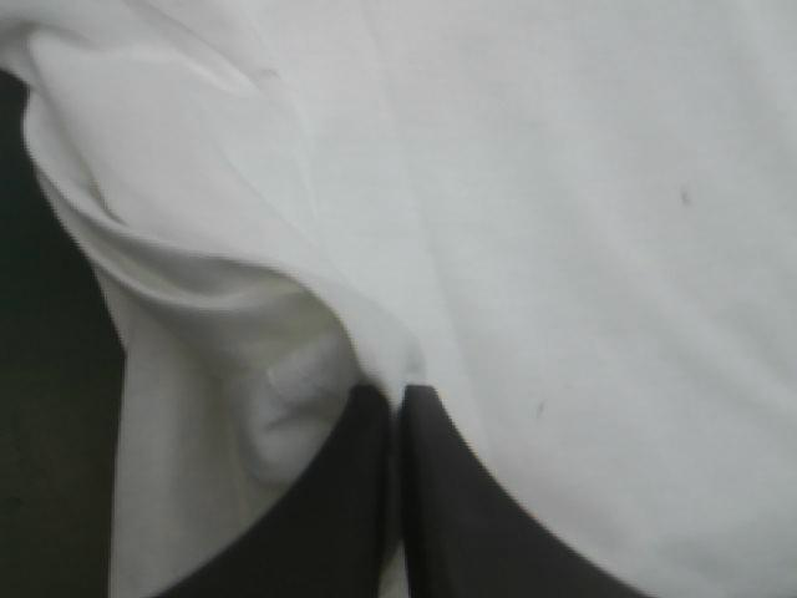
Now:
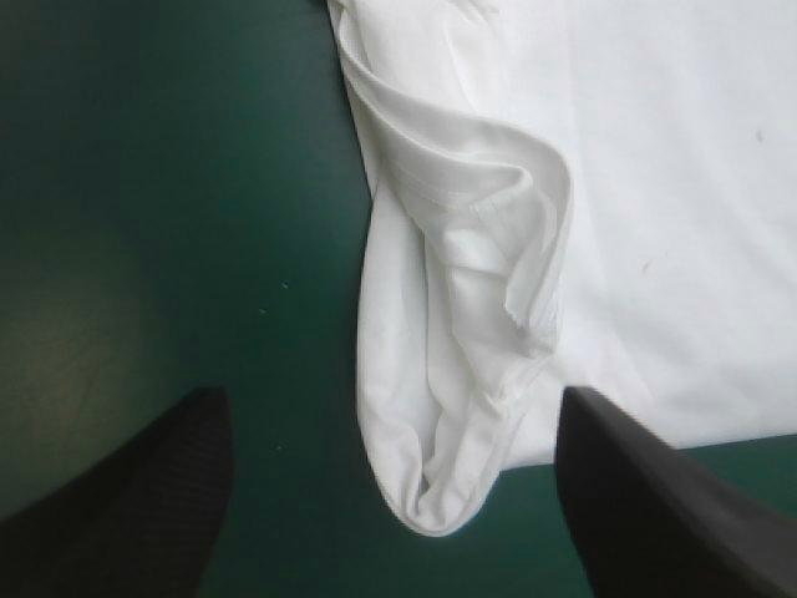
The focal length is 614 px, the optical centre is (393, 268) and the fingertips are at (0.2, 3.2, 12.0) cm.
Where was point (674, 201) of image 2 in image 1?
[570, 306]
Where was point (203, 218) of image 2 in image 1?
out of view
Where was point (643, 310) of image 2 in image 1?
[544, 473]
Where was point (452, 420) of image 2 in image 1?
out of view
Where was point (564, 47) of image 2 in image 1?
[385, 111]
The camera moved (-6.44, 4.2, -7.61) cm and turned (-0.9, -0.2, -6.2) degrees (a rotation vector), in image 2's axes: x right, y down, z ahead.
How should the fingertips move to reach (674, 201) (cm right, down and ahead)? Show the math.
In image 1: (570, 306)
Lens distortion: small
Corrected for the turn = (570, 306) rotated by (0.9, 0.2, 6.2) degrees = (568, 315)
Disparity in y = 315 - 201 = 114 px
Pixels from centre = 315 - 268 = 47 px
Depth = (focal length · move down - pixels from centre · move ahead) / disparity = (614 · 4.2 - 47 · (-7.61)) / 114 = (2578.8 - (-357.67)) / 114 = 2936.47 / 114 = 25.8 cm
Right of the camera = (x - centre x) · depth / focal length = (674 - 393) · 25.8 / 614 = 11.8 cm
Down from the camera = (y - centre y) · depth / focal length = (201 - 268) · 25.8 / 614 = -2.8 cm
From the fingertips = (right, down, depth) - fingertips = (11.8, -2.8, 25.8) - (0.2, 3.2, 12.0) = (11.6, -6.0, 13.8) cm
If I closed now, would that point be between the fingertips? no
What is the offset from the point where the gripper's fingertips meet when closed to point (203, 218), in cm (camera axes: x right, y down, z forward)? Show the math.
In image 1: out of view, so can't triangulate
Depth by eye ≈ 23.9 cm
Right of the camera = (x - centre x) · depth / focal length = (203 - 393) · 23.9 / 614 = -7.4 cm
Down from the camera = (y - centre y) · depth / focal length = (218 - 268) · 23.9 / 614 = -1.9 cm
From the fingertips = (right, down, depth) - fingertips = (-7.4, -1.9, 23.9) - (0.2, 3.2, 12.0) = (-7.6, -5.1, 11.9) cm
If I closed now, would that point be between the fingertips? no
